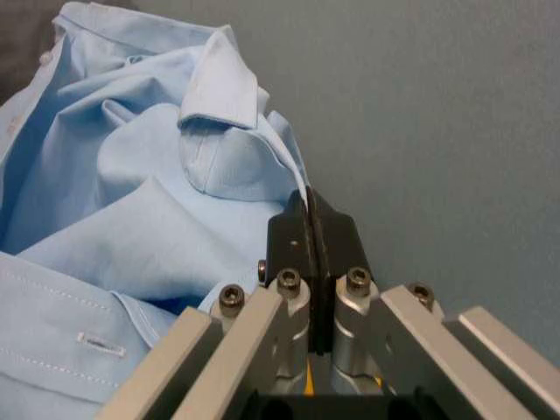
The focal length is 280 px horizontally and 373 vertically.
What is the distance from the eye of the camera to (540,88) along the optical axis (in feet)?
0.896

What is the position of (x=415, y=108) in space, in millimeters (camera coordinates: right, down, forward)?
(165, -92, 338)

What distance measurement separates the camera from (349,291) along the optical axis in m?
0.091

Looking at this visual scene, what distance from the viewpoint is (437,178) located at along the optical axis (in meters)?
0.344

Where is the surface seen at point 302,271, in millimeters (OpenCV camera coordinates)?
(9, 15, 98)

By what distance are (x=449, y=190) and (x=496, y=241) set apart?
0.067 meters

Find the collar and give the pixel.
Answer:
[220,87]

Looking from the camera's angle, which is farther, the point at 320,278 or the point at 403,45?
the point at 403,45

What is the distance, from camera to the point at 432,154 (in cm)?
34.0

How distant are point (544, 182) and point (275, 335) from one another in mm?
352

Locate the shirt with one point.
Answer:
(157, 192)

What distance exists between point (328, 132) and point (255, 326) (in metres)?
0.363

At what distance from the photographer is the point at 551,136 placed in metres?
0.277

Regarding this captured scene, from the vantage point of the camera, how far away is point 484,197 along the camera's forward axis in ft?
1.055

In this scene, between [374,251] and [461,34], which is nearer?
[461,34]

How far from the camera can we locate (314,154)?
430 millimetres

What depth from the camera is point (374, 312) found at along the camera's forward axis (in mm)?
82

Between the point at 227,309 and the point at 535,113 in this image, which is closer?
the point at 227,309

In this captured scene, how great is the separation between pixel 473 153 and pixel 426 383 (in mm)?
324
